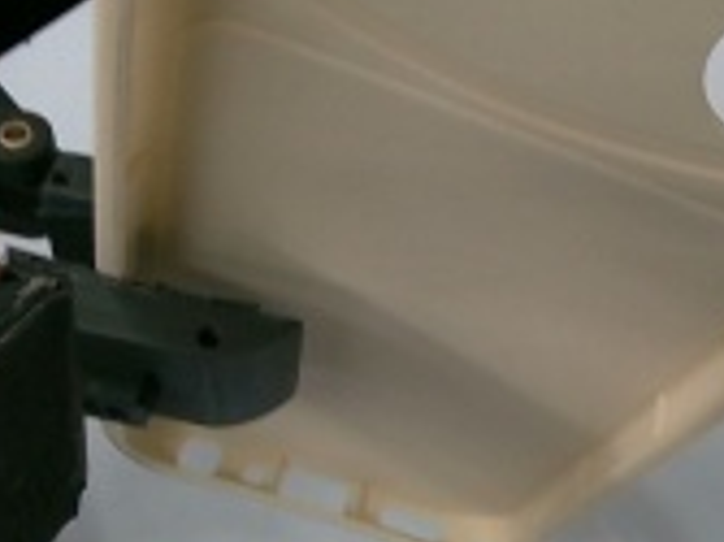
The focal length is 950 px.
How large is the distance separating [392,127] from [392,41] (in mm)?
12

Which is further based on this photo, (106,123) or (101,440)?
(101,440)

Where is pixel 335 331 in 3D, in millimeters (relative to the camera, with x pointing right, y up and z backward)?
(-4, -9, -140)

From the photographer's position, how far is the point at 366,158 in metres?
0.108

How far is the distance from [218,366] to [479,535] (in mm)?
85

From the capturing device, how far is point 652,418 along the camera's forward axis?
135 mm

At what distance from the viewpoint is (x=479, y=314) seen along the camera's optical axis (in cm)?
12.7

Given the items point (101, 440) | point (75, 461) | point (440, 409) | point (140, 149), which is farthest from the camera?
point (101, 440)

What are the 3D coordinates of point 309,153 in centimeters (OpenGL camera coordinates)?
(-0.6, 1.4, -11.0)

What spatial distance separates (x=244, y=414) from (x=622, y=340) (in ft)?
0.170

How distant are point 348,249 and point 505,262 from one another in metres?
0.020

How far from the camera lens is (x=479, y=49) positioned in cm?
9.1

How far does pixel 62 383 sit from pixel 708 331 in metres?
0.077

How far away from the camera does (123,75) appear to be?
10.0 centimetres

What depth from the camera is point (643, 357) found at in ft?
0.411

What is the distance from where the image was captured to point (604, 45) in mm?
86

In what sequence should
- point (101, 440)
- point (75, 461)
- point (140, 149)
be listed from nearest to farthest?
point (75, 461) → point (140, 149) → point (101, 440)

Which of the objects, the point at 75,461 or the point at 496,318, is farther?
the point at 496,318

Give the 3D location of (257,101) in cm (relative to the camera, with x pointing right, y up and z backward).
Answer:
(-1.1, 1.9, -10.6)

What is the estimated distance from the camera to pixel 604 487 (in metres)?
0.149

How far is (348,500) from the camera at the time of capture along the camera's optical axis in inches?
7.26

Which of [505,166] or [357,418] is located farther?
[357,418]
